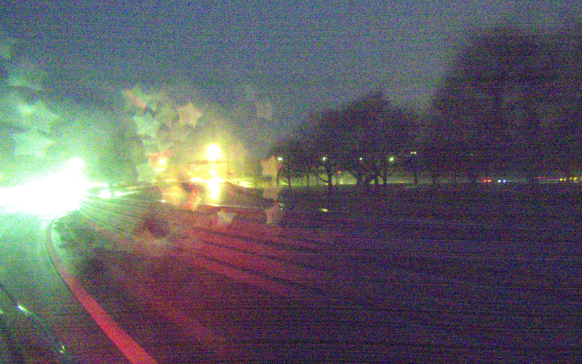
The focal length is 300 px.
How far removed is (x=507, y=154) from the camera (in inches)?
744

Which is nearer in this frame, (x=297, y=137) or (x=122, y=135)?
(x=297, y=137)

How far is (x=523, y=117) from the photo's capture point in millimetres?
15337

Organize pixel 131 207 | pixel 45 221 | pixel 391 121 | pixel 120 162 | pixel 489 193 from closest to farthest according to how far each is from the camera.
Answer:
pixel 131 207 → pixel 45 221 → pixel 391 121 → pixel 489 193 → pixel 120 162

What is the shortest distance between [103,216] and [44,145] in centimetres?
433

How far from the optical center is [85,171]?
215 ft

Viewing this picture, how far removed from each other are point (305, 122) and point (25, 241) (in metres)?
37.2

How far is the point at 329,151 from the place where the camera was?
30.0m

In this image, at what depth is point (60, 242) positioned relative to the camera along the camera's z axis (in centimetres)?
847

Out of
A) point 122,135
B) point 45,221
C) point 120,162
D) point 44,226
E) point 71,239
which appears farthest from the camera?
point 122,135

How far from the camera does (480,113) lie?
16.3m

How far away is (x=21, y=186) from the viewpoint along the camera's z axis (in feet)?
124

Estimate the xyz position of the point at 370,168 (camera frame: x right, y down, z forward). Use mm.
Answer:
(9399, -1366, 33993)

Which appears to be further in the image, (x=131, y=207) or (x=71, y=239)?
(x=71, y=239)

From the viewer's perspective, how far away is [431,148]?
18663 millimetres

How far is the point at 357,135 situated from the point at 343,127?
5.93 feet

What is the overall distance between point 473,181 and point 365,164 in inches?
553

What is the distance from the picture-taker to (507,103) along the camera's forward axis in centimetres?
1775

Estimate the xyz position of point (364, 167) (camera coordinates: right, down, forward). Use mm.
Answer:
(8601, -1445, 33456)

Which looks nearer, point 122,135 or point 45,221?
point 45,221

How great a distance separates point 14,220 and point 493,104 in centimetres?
2412

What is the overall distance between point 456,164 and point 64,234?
19.3 m

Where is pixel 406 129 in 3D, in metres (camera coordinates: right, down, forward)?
(12.93, -5.37, 32.49)
